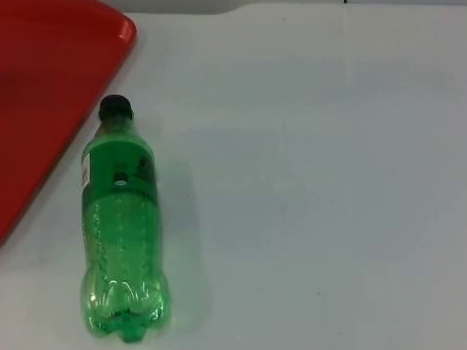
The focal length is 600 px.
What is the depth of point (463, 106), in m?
0.596
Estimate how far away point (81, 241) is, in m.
0.498
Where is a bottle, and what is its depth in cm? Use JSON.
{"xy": [124, 284], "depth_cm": 42.1}
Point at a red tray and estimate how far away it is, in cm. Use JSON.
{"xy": [39, 50], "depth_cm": 66.8}
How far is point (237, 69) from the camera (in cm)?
64.5
